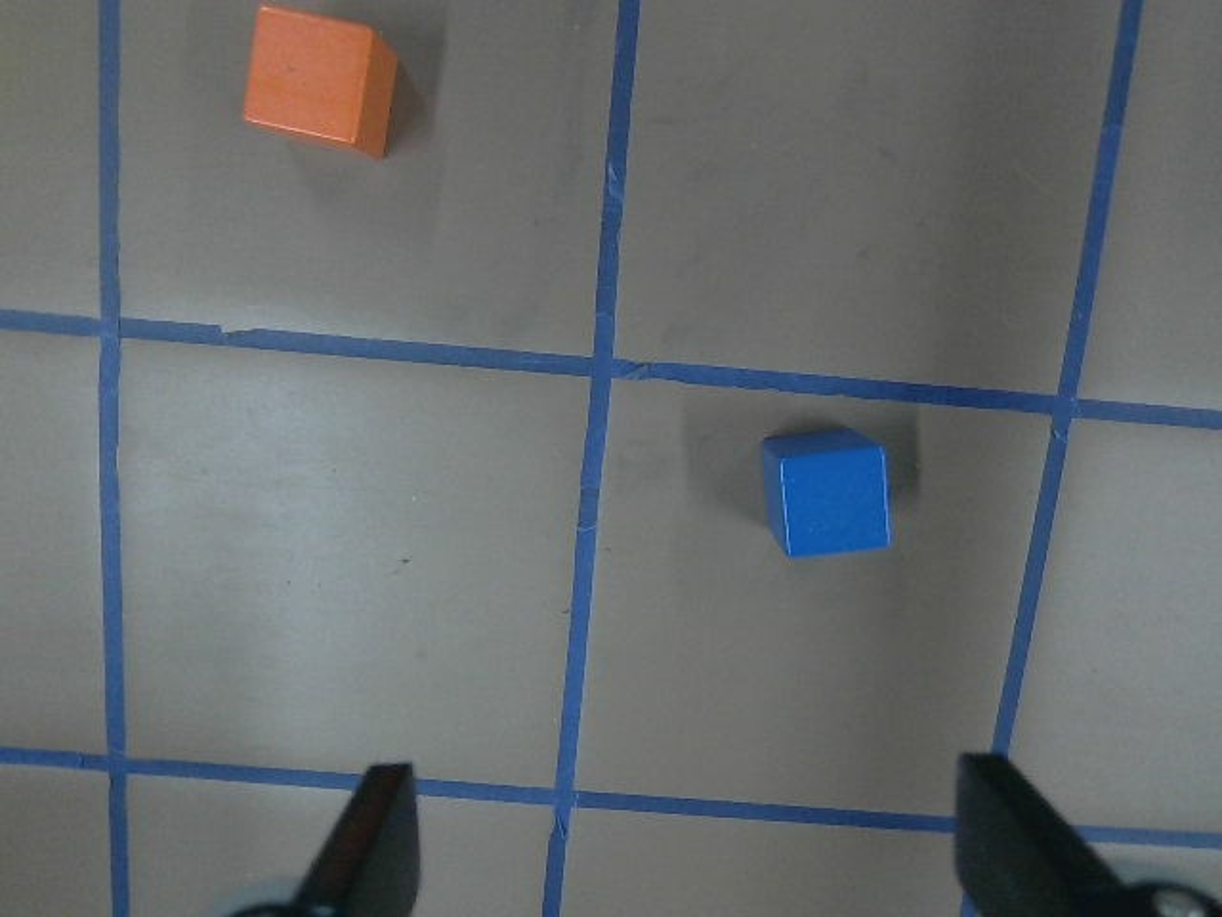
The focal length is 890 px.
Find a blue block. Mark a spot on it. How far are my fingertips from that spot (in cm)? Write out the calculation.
Where the fingertips would meet: pixel (680, 778), depth ≈ 16.0 cm
Blue block: pixel (825, 478), depth ≈ 40.5 cm
Forward = object depth - fingertip depth = 40.5 - 16.0 = 24.5 cm
Right of the fingertips ≈ 8.4 cm
Down from the fingertips ≈ -4.9 cm
Straight-line distance = sqrt(forward^2 + right^2 + down^2) = sqrt(24.5^2 + 8.4^2 + (-4.9)^2) = 26.4 cm
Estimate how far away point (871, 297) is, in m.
0.439
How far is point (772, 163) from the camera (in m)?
0.427
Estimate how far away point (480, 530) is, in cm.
45.9
